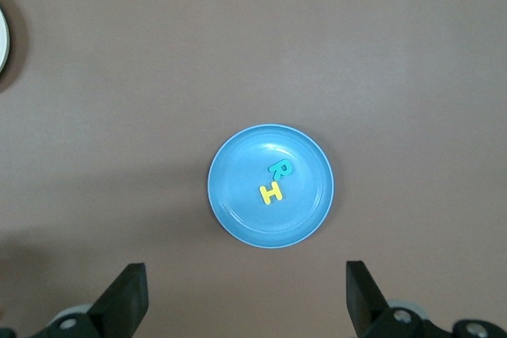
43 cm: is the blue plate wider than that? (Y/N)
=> N
